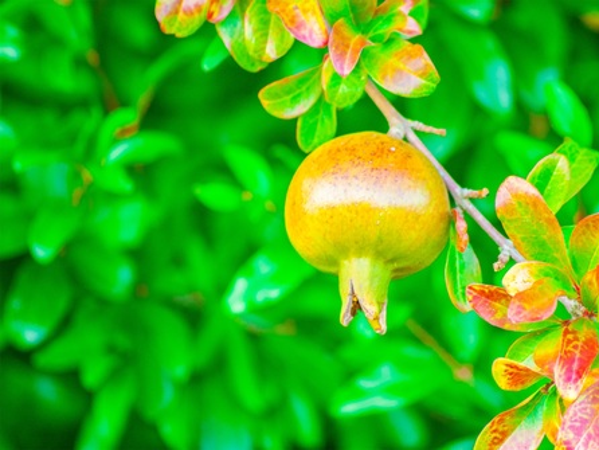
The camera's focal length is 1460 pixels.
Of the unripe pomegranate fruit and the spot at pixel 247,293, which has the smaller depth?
the unripe pomegranate fruit
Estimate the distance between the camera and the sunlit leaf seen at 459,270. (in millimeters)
about 543 mm
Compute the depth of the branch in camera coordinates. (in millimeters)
about 537 mm
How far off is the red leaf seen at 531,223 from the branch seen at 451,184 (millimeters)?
about 33 mm
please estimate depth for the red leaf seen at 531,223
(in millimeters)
about 526 mm
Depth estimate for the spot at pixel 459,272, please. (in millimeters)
about 543 mm
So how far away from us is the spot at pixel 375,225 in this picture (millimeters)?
about 518 mm
